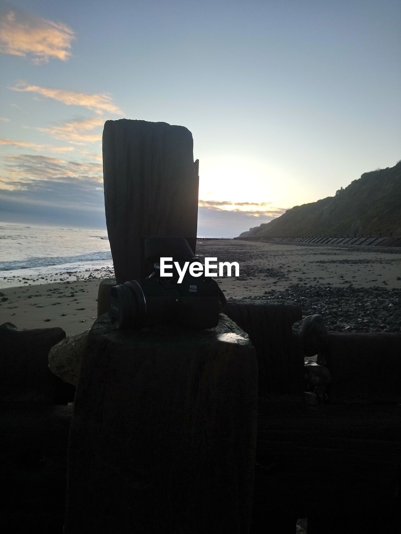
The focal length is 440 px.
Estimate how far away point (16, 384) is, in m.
0.80
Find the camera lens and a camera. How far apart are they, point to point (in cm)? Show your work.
Camera lens: at (140, 303), depth ~ 63.3 cm
Camera: at (167, 292), depth ~ 66.5 cm
Gap in the image plane ~ 3.9 cm
Depth gap = 66.5 - 63.3 = 3.2 cm
Total distance = sqrt(gap in the image plane**2 + depth gap**2) = sqrt(3.9**2 + 3.2**2) = 5.0 cm
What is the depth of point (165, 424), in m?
0.59
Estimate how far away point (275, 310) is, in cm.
89.2
